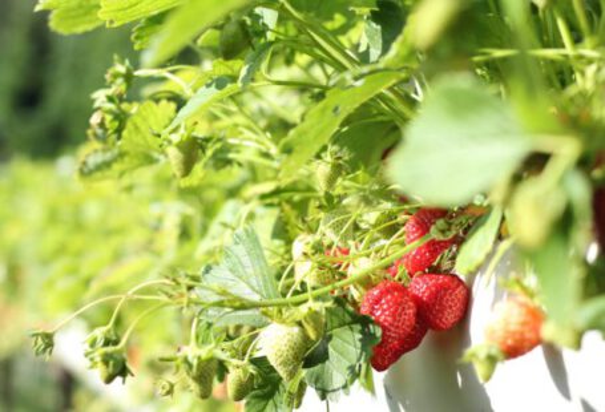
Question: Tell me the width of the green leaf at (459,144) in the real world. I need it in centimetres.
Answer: Looks like 4.6 centimetres.

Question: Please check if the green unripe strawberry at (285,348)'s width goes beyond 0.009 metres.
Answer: Yes

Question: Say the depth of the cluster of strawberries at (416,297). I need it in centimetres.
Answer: It's roughly 77.4 centimetres from the lens.

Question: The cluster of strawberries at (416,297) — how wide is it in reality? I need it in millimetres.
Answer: About 44 millimetres across.

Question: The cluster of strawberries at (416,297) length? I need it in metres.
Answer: Around 0.082 metres, longest side.

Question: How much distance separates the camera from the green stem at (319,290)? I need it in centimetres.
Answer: Estimated at 74.2 centimetres.

